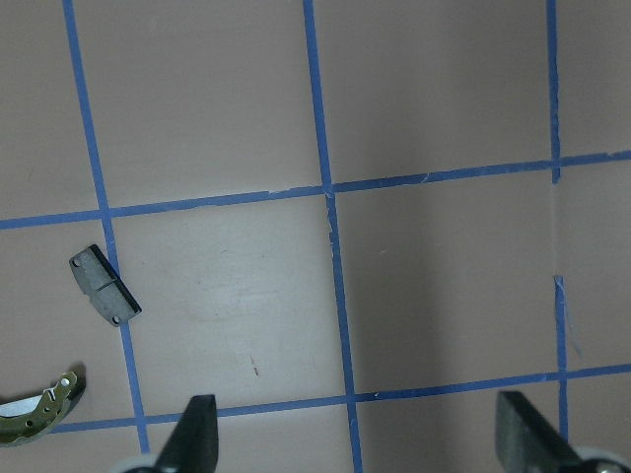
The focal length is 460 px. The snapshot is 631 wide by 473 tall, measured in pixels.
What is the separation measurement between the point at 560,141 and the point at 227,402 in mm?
461

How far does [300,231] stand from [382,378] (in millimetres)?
192

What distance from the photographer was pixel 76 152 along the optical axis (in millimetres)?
478

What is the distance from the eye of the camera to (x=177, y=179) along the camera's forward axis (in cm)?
48.3

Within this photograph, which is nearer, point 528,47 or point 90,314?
point 528,47

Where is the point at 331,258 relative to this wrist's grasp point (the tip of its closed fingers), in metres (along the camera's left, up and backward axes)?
(-0.002, 0.035, -0.336)

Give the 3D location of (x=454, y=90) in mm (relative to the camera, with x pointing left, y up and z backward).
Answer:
(-140, 153, -472)

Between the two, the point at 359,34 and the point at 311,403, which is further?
the point at 311,403

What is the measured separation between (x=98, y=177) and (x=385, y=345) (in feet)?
1.176

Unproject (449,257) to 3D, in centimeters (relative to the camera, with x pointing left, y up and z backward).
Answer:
(-14.2, -2.1, -49.7)

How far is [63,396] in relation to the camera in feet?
1.610

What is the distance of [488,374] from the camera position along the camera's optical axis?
1.696 ft

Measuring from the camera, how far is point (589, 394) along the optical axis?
0.521 metres

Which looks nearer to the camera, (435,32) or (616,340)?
(435,32)

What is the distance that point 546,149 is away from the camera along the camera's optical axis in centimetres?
48.1

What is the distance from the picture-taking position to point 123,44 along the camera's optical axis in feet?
1.519

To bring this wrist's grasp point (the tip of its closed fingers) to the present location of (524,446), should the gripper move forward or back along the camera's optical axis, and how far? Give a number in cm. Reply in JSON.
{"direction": "back", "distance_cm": 3.5}

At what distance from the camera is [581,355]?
51.4 centimetres

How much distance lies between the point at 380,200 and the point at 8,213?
397mm

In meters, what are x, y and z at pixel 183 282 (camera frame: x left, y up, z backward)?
(0.146, -0.048, -0.499)

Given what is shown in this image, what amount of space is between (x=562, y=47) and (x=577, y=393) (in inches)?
14.95

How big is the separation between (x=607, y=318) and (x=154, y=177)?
1.705ft

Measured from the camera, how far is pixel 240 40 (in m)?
0.464

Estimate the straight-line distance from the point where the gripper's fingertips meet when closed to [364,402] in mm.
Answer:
385

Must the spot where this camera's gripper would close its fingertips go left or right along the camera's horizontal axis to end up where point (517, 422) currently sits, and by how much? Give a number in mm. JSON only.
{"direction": "right", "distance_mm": 44}
